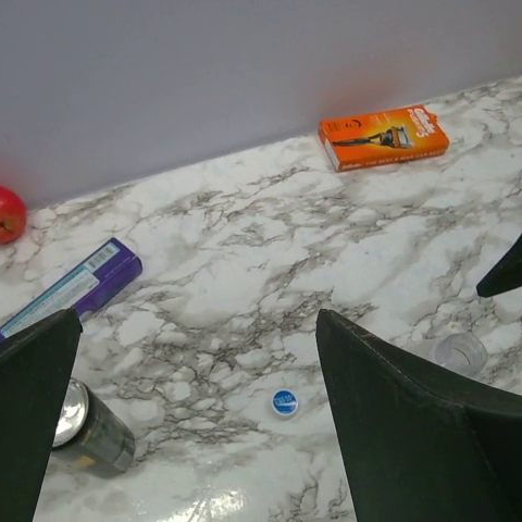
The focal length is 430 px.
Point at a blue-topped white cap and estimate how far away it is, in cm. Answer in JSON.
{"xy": [284, 402], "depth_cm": 44.8}
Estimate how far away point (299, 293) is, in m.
0.539
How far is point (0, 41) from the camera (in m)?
0.464
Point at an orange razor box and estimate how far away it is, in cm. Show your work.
Location: (400, 135)
Edges: (325, 147), (440, 128)
Size in the image = √((440 − 325)² + (147 − 128)²) = 117 px
True size ≈ 18.5 cm
Distance = focal length × true size ÷ size in the image = 430 × 18.5 ÷ 117 = 68.0 cm
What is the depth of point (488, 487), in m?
0.060
